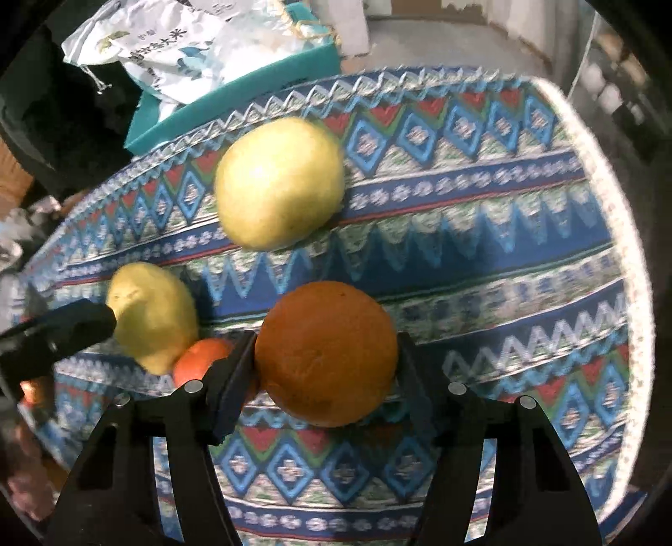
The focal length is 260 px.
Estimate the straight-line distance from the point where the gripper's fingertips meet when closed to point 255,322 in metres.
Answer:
0.06

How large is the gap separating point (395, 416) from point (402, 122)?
19.1 centimetres

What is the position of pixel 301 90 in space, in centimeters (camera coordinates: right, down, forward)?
(-1.9, -14.7, 17.2)

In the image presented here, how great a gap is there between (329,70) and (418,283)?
31.3 cm

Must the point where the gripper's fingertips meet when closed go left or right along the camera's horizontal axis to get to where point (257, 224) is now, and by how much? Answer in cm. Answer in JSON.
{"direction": "left", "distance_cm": 3.5}

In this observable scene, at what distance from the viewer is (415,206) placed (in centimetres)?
15.2

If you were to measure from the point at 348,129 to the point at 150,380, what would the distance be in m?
0.25

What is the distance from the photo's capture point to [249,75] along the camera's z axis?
0.830 ft

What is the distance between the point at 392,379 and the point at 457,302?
64 millimetres

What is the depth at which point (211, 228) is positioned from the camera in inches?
7.25

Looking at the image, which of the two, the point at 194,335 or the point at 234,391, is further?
the point at 194,335

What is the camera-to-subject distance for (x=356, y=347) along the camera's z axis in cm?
9.0

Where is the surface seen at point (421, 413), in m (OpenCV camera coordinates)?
(0.032, 0.047, 0.073)

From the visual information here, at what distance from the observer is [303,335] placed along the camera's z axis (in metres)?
0.09

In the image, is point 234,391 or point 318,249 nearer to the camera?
point 234,391

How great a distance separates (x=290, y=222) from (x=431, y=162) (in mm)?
105

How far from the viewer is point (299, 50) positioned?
252 mm

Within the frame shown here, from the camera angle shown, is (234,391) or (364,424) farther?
(364,424)

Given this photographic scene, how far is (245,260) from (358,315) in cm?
10.4

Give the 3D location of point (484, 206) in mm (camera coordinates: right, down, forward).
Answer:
(101, -42, 138)

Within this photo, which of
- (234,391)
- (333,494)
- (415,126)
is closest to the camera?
(234,391)

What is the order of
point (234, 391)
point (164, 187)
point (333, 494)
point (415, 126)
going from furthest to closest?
1. point (164, 187)
2. point (415, 126)
3. point (333, 494)
4. point (234, 391)

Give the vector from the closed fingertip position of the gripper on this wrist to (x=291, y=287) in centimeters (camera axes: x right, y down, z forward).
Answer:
(-2.2, -2.7, 3.2)

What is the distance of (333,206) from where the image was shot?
0.14m

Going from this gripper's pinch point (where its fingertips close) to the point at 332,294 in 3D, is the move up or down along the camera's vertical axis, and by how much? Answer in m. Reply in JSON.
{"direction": "up", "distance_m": 0.027}

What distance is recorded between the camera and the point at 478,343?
0.12 metres

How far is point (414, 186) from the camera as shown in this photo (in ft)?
0.51
